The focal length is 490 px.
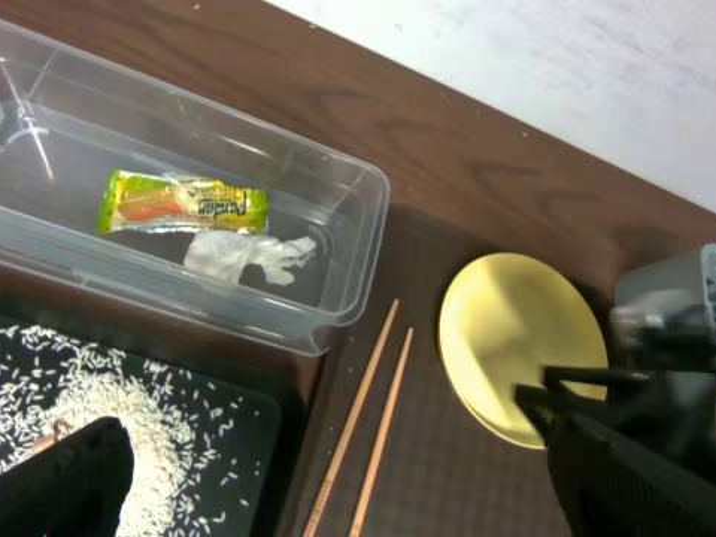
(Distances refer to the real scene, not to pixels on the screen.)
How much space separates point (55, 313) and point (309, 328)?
192 mm

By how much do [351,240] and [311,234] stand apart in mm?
43

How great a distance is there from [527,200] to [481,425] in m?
0.265

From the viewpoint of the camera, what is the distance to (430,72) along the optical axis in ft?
1.896

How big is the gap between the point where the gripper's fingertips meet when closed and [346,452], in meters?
0.316

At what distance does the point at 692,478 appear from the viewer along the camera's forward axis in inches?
2.79

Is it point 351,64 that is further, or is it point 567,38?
point 351,64

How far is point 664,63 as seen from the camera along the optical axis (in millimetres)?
504

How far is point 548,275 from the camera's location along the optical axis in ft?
1.674

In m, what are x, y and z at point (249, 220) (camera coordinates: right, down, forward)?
(-0.092, -0.041, 0.409)

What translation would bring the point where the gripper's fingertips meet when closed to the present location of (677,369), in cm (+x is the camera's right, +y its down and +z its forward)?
(16.9, 1.8, 15.9)

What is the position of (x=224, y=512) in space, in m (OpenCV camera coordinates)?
(-0.097, 0.177, 0.346)

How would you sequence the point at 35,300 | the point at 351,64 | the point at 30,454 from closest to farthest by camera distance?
the point at 30,454 → the point at 35,300 → the point at 351,64

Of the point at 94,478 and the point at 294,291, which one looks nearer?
the point at 94,478

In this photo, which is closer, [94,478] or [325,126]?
[94,478]

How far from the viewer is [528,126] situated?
2.002 ft

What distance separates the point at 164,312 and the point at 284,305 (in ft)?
0.395

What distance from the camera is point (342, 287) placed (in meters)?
0.417

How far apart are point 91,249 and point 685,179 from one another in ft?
2.239

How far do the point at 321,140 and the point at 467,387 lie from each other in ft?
0.923

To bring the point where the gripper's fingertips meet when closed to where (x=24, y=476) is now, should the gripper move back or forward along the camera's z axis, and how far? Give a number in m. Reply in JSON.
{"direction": "back", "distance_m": 0.022}

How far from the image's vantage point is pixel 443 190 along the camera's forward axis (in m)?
0.528

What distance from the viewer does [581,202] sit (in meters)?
0.591

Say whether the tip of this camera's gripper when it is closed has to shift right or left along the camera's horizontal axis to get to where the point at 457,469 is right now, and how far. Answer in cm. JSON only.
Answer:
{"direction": "right", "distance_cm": 9.0}

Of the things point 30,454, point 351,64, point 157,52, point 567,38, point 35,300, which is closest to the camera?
point 30,454

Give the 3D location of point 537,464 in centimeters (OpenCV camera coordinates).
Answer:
(16.2, 17.8, 44.4)

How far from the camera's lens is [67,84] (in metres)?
0.357
